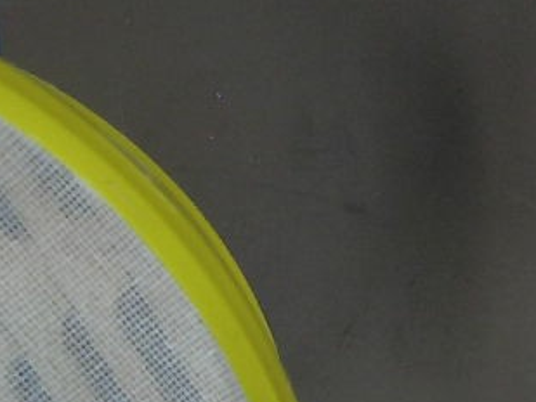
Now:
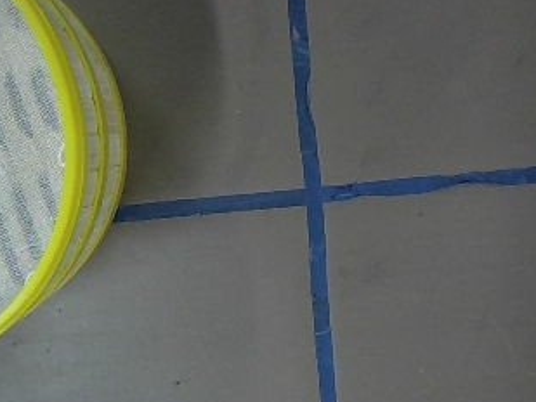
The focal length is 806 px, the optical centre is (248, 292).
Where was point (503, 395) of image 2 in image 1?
out of view
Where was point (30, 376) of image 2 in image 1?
out of view
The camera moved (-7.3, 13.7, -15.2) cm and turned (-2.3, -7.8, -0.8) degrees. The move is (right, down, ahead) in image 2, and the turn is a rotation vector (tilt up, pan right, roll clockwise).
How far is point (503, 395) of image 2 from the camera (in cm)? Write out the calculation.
In image 1: out of view, so can't triangulate
Depth ≈ 50.1 cm
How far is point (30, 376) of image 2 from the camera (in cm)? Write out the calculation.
In image 1: out of view, so can't triangulate
Depth ≈ 50.5 cm
